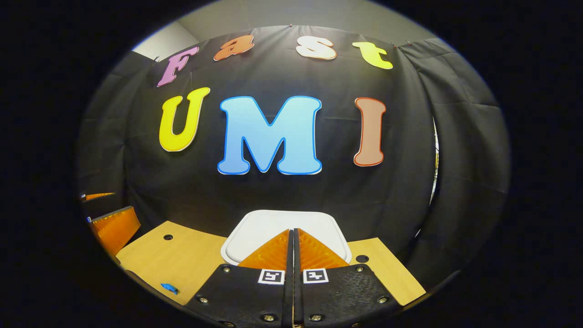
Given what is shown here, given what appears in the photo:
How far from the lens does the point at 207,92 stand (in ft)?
1.424

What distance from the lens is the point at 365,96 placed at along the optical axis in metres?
0.459

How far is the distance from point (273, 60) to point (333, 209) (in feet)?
2.408

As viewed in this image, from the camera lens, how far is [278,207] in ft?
1.674

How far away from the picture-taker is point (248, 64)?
1.423 feet

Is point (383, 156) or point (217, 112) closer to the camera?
point (217, 112)

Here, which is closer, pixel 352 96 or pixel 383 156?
pixel 352 96

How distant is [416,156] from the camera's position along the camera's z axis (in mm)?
467

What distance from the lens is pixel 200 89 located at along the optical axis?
432 millimetres

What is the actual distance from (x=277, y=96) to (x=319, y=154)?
274 millimetres

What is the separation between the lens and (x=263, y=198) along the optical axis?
500 millimetres

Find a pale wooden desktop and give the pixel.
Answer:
(182, 259)

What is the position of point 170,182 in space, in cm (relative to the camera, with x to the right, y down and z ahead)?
(-55.5, 7.1, 48.2)

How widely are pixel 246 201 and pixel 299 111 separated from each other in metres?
0.399

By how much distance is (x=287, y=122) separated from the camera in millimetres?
449

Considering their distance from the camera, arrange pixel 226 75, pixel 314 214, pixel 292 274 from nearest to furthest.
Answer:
pixel 292 274 → pixel 314 214 → pixel 226 75

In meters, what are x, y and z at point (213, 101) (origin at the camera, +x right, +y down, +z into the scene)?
(-0.302, -0.288, 0.439)

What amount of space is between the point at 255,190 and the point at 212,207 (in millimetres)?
221
